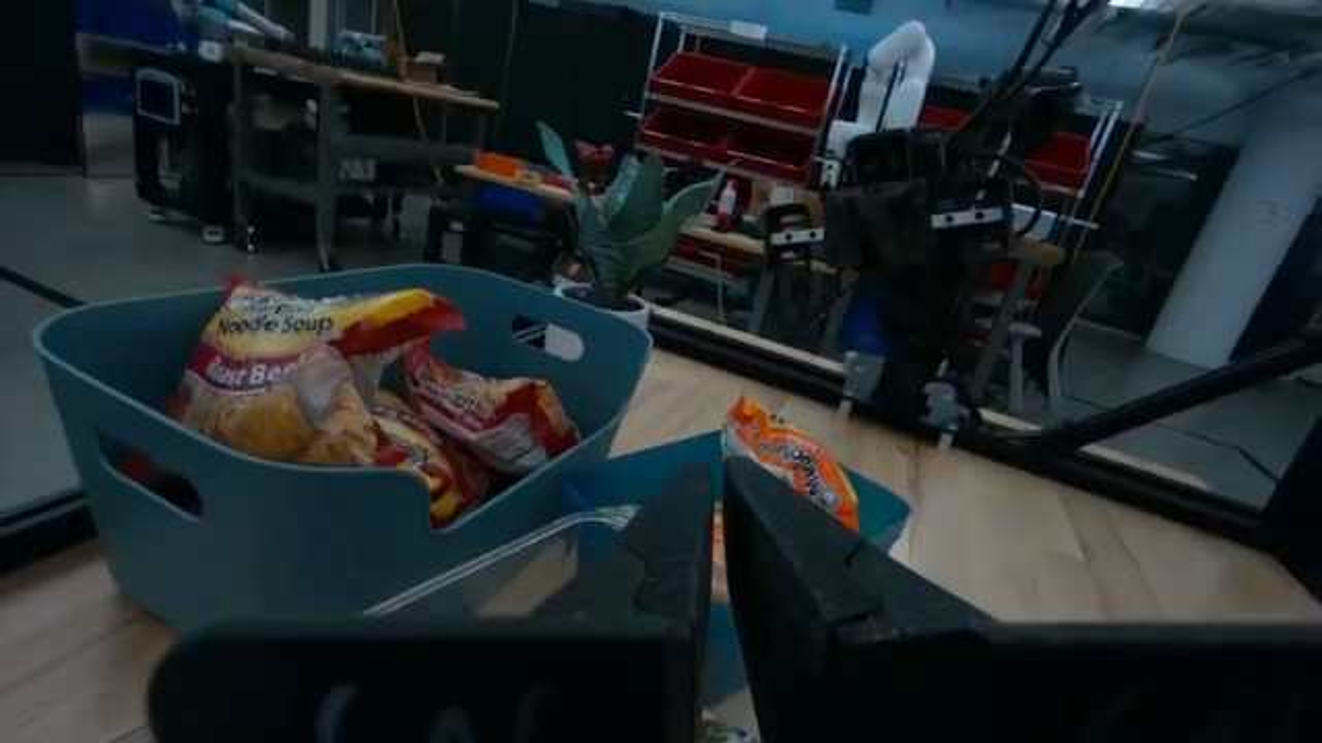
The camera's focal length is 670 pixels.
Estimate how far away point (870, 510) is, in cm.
41.2
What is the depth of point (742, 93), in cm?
311.3
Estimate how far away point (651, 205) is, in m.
0.602
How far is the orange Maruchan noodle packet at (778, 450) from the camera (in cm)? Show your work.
Real span ≈ 8.8 cm
Endpoints: (728, 421), (856, 496)
Span in the image = √((856 − 728)² + (496 − 421)²) = 148 px
Distance from the camera = focal length × real span ÷ span in the image = 670 × 8.8 ÷ 148 = 39.8 cm
